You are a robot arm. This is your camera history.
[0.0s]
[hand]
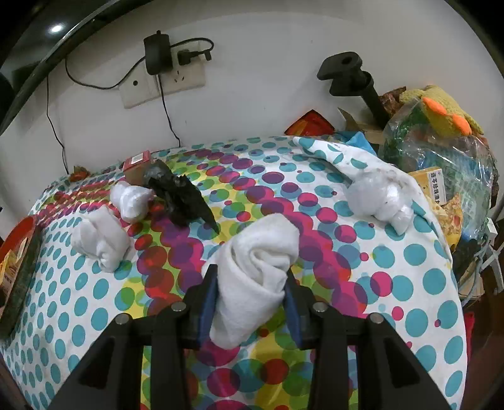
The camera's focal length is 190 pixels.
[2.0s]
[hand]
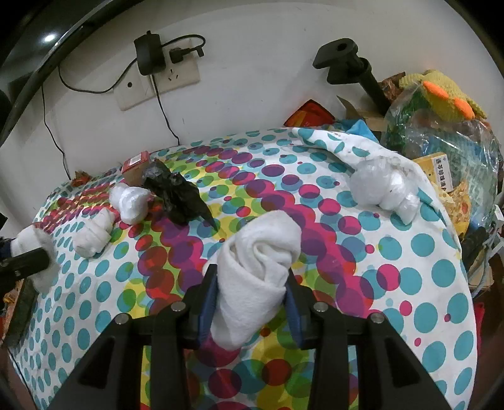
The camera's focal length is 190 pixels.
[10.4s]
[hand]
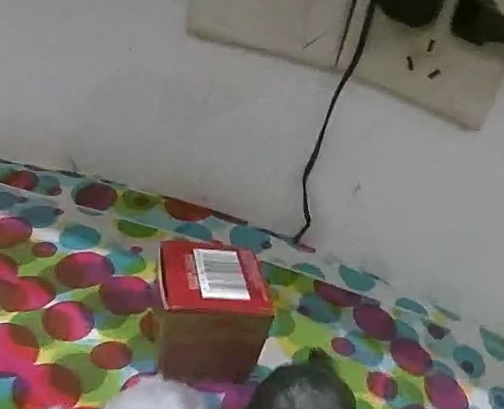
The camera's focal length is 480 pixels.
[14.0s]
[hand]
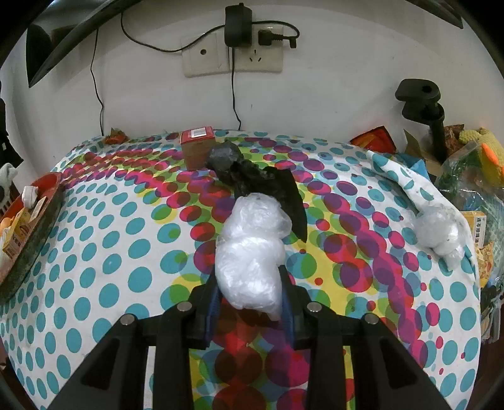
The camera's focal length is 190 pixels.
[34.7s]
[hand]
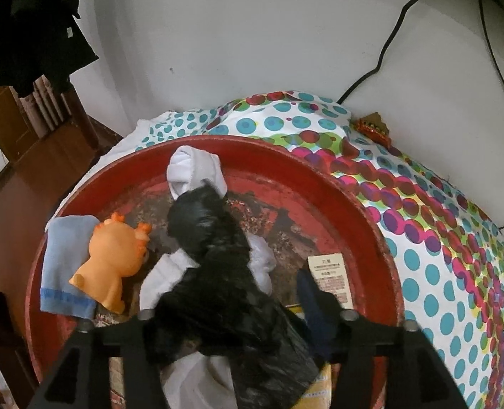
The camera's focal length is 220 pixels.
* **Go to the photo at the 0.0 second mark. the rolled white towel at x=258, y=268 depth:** 93 mm
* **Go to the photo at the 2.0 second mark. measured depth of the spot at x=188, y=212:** 191 mm
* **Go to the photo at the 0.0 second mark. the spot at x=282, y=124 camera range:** 328 mm
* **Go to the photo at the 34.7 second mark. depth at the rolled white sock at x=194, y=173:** 185 mm
